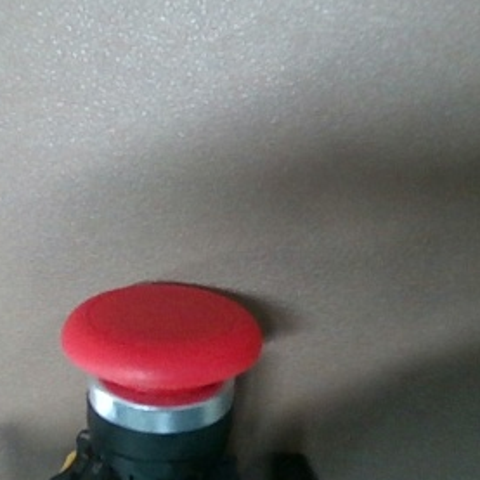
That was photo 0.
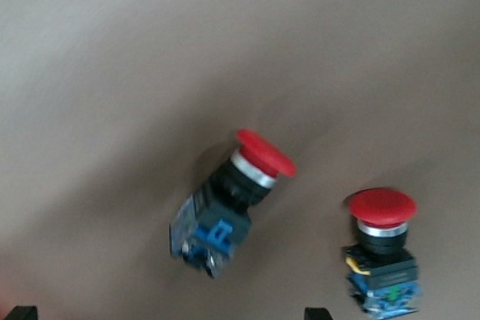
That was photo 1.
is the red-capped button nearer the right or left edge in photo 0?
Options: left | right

left

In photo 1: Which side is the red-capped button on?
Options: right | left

right

